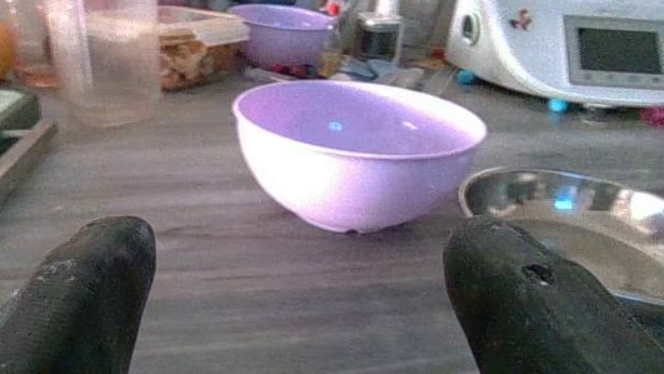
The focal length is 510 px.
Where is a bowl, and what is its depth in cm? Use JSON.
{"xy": [359, 156], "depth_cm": 21.5}
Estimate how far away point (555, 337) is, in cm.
6.6
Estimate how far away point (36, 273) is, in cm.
7.3
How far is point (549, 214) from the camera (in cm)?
28.2
